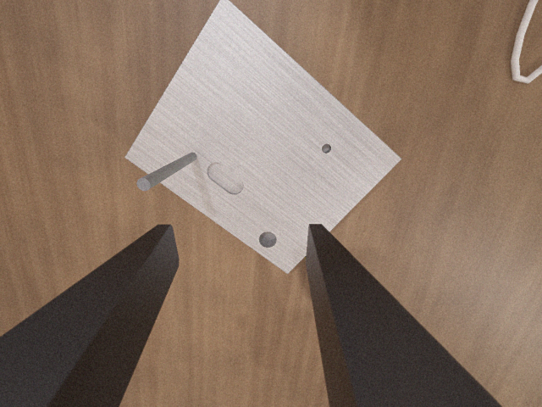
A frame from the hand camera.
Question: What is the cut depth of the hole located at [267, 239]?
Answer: 1.1 cm

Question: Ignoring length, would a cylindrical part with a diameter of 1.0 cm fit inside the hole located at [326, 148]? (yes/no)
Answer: No

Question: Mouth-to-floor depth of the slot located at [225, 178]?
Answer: 0.3 cm

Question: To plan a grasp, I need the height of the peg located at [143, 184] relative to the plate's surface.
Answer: 6.8 cm

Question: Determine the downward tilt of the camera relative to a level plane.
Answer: 70°

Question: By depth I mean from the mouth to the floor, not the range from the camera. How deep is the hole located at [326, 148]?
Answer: 0.7 cm

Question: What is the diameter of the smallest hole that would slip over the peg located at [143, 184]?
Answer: 0.6 cm

